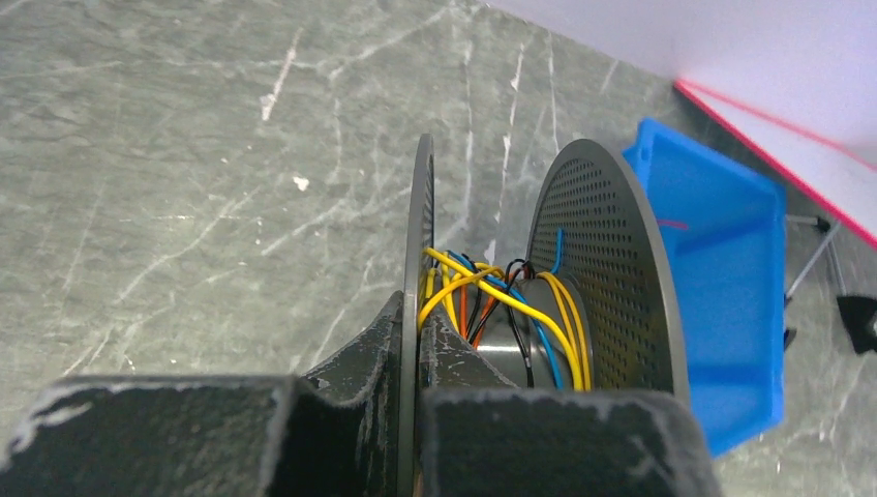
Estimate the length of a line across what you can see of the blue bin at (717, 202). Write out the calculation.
Physical span ~ 22.6 cm
Edge pixels: (695, 142), (772, 426)
Span in pixels = sqrt((772 - 695)**2 + (426 - 142)**2) = 294 px
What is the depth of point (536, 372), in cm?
15.9
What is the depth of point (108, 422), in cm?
3.2
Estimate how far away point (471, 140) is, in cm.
44.1
